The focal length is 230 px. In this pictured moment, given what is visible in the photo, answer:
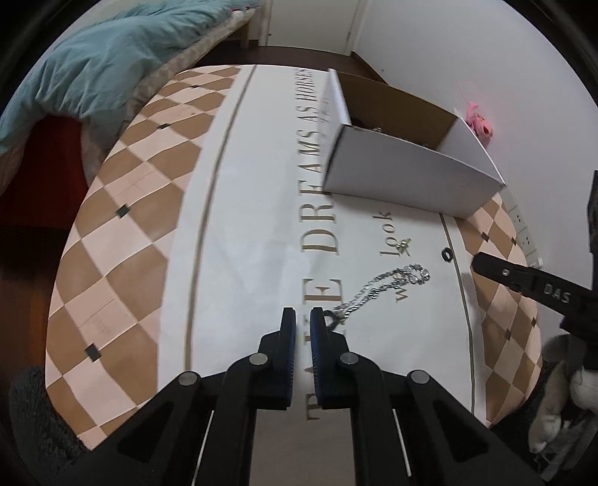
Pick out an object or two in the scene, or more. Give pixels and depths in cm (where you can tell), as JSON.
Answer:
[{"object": "silver chain necklace", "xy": [381, 290]}, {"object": "dark ring", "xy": [446, 255]}, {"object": "small gold earring", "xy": [404, 245], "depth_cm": 18.2}]

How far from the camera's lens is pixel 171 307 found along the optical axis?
0.13 metres

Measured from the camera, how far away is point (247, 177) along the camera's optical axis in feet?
0.60

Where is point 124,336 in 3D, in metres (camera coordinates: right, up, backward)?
(-0.119, -0.056, -0.114)

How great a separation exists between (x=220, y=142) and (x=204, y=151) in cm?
1.9

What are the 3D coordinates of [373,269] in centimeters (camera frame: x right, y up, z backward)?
(5.5, -1.1, -16.7)

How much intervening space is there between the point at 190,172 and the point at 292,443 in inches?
8.77

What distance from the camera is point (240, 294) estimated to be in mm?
143

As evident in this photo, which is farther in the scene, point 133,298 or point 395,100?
point 395,100

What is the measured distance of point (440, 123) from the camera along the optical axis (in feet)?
0.71

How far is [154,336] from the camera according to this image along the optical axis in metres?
0.12

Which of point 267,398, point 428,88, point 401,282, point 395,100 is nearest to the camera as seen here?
point 267,398

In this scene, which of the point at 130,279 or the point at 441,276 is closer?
the point at 130,279

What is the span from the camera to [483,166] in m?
0.18

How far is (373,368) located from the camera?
68 mm

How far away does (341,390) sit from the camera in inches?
2.53

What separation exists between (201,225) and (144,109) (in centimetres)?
24.0

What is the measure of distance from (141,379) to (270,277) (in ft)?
0.38
